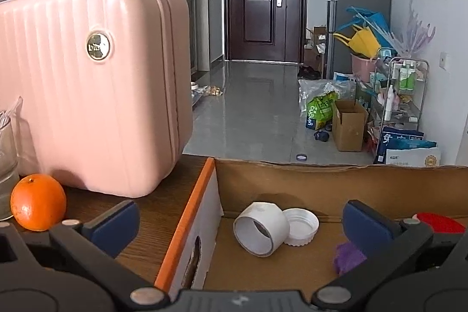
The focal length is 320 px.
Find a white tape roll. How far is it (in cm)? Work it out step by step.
Location: (261, 228)
Edges: (244, 210), (279, 246)
Apparent size = √((279 − 244)² + (246 − 210)²) = 50 px
True size ≈ 4.3 cm
Depth = focal length × true size / apparent size = 320 × 4.3 / 50 = 27.5 cm
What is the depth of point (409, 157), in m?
1.403
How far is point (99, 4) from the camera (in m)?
0.246
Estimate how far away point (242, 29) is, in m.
4.463
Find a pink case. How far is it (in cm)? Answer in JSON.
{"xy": [109, 124], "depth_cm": 29.2}
